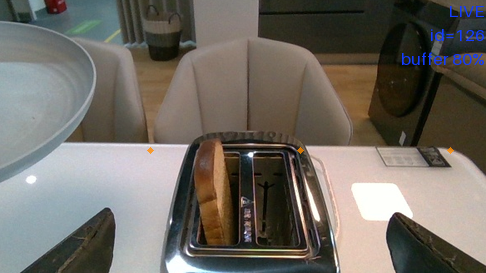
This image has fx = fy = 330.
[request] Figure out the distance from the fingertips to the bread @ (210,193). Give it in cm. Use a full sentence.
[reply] Distance from the claw tips to the bread @ (210,193) is estimated at 21.2 centimetres.
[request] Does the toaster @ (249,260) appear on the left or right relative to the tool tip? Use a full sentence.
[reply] The toaster @ (249,260) lies to the gripper's right.
